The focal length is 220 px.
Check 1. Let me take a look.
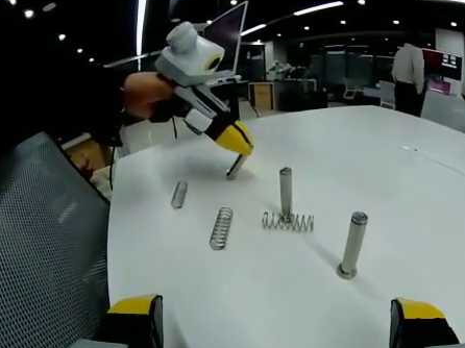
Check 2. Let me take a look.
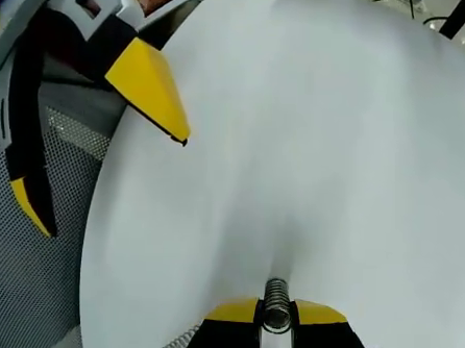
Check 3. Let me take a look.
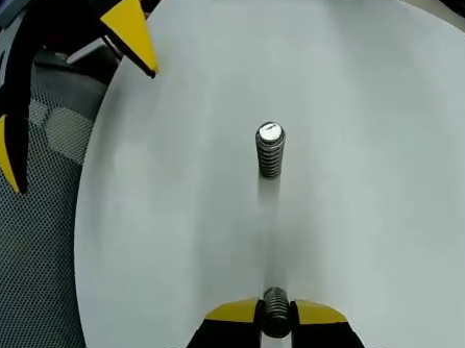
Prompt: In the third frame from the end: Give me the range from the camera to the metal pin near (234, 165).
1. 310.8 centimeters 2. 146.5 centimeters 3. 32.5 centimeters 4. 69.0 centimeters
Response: 3

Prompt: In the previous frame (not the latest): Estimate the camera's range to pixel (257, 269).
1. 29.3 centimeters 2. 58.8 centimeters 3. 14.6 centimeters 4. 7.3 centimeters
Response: 3

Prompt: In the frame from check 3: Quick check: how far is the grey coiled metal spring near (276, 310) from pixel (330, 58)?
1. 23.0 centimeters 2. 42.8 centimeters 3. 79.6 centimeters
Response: 1

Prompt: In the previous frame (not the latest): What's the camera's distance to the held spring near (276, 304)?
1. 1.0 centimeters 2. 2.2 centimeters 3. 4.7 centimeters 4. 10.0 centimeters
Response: 4

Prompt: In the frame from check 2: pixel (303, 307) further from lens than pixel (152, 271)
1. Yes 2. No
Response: 2

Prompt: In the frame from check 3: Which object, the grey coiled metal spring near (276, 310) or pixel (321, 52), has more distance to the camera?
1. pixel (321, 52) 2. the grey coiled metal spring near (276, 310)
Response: 1

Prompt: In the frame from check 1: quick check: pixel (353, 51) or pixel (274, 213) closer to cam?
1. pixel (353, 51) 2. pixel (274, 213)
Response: 2

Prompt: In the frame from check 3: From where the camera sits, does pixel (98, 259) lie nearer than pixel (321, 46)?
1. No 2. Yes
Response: 2

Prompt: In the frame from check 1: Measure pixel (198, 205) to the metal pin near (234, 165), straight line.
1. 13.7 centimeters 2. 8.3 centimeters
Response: 2

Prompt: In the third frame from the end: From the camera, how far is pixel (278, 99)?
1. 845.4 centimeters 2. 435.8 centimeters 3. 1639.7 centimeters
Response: 2

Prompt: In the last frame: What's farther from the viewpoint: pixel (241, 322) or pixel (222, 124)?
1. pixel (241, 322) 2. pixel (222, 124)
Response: 2

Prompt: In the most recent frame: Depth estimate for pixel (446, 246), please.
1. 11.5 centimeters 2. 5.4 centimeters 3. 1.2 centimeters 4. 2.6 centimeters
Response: 1

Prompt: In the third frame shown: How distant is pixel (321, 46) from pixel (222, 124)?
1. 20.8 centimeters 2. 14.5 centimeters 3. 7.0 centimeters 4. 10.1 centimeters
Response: 2

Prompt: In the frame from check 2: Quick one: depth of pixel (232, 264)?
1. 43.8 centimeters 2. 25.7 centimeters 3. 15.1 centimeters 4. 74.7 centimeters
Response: 3

